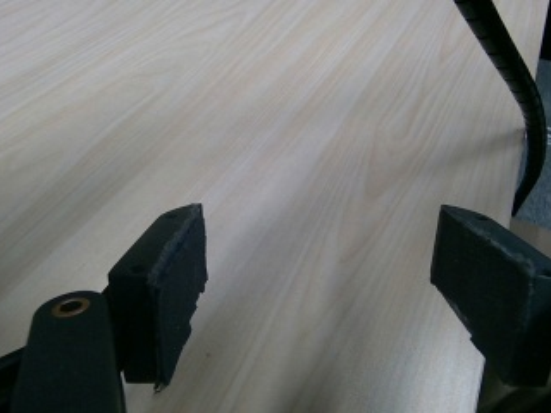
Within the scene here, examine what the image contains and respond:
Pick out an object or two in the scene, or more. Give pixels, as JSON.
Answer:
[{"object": "black cable", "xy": [517, 78]}]

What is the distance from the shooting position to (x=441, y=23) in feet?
1.035

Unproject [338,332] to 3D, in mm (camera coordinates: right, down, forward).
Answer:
(26, 53, 155)

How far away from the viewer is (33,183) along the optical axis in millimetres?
204

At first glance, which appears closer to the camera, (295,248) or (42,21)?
(295,248)

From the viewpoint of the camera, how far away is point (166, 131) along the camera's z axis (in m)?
0.229

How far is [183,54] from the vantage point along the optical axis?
0.281 meters

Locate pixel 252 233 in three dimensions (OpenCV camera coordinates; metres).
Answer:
(-0.011, 0.013, 0.185)

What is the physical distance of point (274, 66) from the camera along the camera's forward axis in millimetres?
272

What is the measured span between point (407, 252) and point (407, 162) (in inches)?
2.40

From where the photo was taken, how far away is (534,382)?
71mm

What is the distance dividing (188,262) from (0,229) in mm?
151

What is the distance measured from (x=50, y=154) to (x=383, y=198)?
0.189m

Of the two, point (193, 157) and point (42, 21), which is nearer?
point (193, 157)

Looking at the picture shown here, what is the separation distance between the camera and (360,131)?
0.756 feet

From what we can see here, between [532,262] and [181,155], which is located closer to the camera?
[532,262]

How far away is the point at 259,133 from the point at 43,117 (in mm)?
135

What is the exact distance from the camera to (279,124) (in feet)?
0.767
